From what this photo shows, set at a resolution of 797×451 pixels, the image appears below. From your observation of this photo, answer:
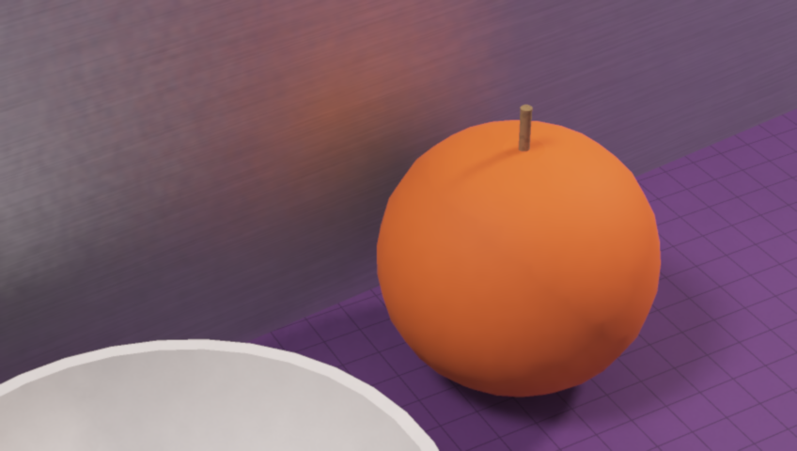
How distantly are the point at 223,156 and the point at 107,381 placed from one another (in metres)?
0.056

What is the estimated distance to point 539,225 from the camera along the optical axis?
317mm

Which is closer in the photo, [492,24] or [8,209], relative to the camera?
[8,209]

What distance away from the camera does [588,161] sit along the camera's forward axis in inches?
12.98

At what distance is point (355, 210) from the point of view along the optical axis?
14.46 inches

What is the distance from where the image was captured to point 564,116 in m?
0.394

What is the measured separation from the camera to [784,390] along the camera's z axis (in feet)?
1.162

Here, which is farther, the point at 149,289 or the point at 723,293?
the point at 723,293

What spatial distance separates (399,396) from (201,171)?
2.70 inches

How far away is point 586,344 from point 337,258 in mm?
74

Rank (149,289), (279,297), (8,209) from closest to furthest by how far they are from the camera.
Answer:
(8,209) → (149,289) → (279,297)

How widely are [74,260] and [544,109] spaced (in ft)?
0.418

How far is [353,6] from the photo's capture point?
0.336m

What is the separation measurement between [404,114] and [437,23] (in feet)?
0.075

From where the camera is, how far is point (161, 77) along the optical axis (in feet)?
1.035

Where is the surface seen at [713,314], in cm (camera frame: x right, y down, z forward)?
(7.6, 2.2, 37.6)

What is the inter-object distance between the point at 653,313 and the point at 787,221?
56 millimetres

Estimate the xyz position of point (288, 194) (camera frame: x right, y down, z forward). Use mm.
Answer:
(-25, -7, 352)

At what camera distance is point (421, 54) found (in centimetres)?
35.5

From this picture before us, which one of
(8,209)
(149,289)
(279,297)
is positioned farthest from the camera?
(279,297)

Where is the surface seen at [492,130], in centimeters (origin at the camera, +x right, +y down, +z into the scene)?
(2.1, -2.1, 33.8)

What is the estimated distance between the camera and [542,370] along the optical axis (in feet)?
1.071
